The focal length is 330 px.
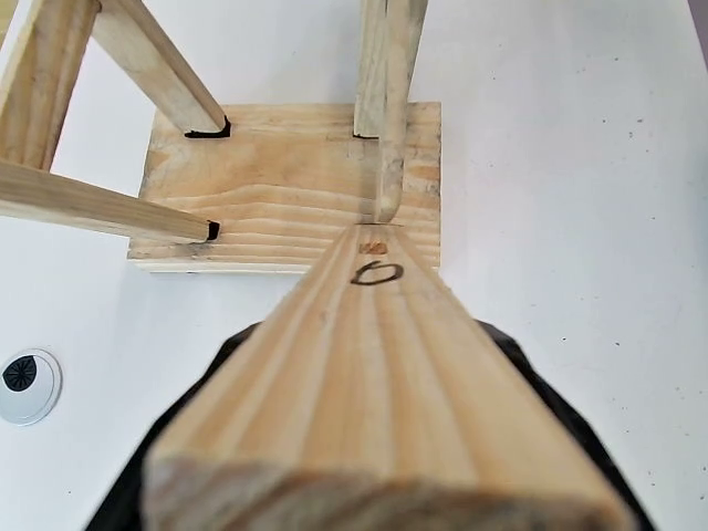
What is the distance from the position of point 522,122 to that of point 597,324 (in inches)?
6.85

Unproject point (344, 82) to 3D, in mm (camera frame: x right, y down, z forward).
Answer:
(-18, -190, 305)

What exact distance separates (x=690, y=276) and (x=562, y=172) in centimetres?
12.0

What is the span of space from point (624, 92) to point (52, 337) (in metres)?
0.516

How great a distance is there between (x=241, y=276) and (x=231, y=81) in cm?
18.8

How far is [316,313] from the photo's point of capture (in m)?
0.081

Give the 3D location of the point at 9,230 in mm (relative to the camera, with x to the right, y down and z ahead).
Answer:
(-319, -55, 297)

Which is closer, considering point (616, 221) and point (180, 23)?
point (616, 221)

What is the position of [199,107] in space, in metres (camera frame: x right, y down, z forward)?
(-0.113, -0.126, 0.230)

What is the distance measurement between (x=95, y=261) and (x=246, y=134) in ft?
0.556

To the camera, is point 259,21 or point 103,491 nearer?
point 103,491

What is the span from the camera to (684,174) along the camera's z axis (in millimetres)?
261

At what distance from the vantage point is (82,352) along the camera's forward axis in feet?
0.887

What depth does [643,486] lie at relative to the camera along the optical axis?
221 mm

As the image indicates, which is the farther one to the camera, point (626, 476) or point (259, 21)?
point (259, 21)

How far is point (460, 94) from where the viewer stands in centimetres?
29.2

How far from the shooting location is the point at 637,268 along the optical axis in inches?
9.82

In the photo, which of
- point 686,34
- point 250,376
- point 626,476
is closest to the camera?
point 250,376

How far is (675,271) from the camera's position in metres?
0.246

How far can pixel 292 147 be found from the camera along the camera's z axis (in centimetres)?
25.7

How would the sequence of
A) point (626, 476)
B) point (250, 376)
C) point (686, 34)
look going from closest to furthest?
point (250, 376), point (626, 476), point (686, 34)

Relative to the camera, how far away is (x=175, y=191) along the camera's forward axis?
10.10 inches

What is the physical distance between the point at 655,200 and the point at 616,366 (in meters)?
0.134
